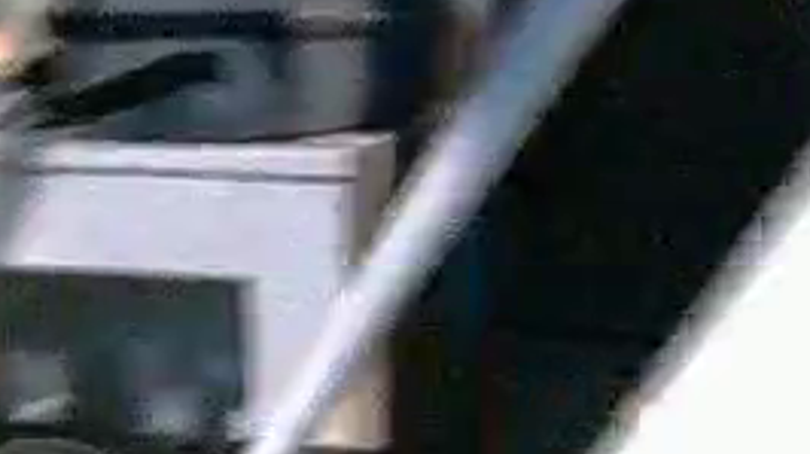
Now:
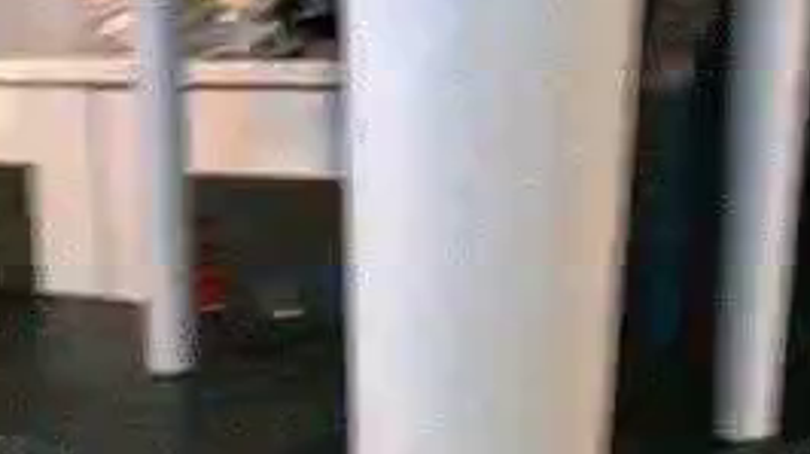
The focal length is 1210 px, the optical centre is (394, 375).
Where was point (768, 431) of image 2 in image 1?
out of view
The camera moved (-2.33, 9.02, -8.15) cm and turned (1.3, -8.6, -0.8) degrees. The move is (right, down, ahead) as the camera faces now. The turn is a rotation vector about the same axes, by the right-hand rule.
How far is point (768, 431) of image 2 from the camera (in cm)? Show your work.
Match in image 1: out of view, so can't triangulate
Depth ≈ 62.2 cm
